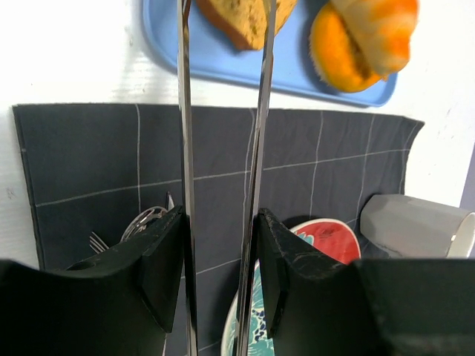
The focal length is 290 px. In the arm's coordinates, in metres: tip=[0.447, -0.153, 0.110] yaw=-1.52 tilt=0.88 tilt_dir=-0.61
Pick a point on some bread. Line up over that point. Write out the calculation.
Bread: at (241, 18)
Where the gripper would land: (155, 181)
Offset right in the picture ≈ 0.057 m
Offset up in the picture ≈ 0.114 m
Picture right, in the arm's axes = (cos(yaw), sin(yaw)) = (cos(-1.52), sin(-1.52)) = (0.051, -0.999)
Picture up, in the arm's axes = (-sin(yaw), cos(yaw)) = (0.999, 0.051)
Move = offset right · picture right + offset up · picture up = 0.057 · (0.051, -0.999) + 0.114 · (0.999, 0.051) = (0.117, -0.051) m
New position = tip + move = (0.447, -0.153) + (0.117, -0.051) = (0.564, -0.204) m
Length of the move = √(0.117² + (-0.051)²) = 0.128 m
Lined up already (within 0.02 m)? 0.128 ≥ 0.02, so no
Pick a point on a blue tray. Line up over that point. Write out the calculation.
Blue tray: at (215, 59)
Where the gripper would land: (155, 181)
Offset right in the picture ≈ 0.051 m
Offset up in the picture ≈ 0.091 m
Picture right, in the arm's axes = (cos(yaw), sin(yaw)) = (cos(-1.52), sin(-1.52)) = (0.051, -0.999)
Picture up, in the arm's axes = (-sin(yaw), cos(yaw)) = (0.999, 0.051)
Move = offset right · picture right + offset up · picture up = 0.051 · (0.051, -0.999) + 0.091 · (0.999, 0.051) = (0.094, -0.046) m
New position = tip + move = (0.447, -0.153) + (0.094, -0.046) = (0.541, -0.199) m
Length of the move = √(0.094² + (-0.046)²) = 0.105 m
Lined up already (within 0.02 m)? 0.105 ≥ 0.02, so no
